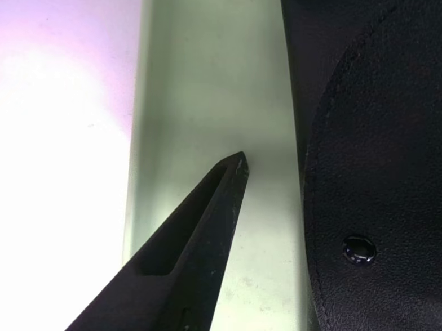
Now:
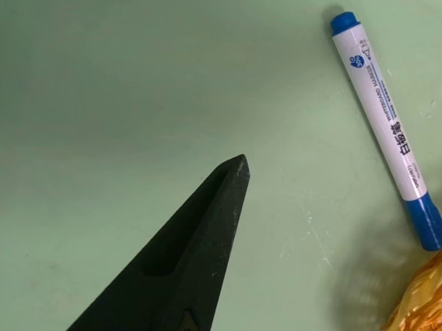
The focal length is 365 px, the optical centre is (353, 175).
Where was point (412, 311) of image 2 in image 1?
out of view
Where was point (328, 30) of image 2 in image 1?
out of view
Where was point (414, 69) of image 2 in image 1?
out of view
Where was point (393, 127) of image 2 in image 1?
out of view
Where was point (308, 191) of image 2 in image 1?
out of view
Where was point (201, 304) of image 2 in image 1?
on the gripper
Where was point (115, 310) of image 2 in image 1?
on the gripper
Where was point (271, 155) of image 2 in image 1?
out of view
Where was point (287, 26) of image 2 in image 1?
out of view
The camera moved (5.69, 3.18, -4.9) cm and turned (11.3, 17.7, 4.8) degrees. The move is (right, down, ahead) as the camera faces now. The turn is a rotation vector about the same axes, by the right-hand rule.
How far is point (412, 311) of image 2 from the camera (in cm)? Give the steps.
Match in image 1: out of view, so can't triangulate
Depth by eye ≈ 19.0 cm
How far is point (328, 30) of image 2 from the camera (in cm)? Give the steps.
Match in image 1: out of view, so can't triangulate
Depth by eye ≈ 18.9 cm
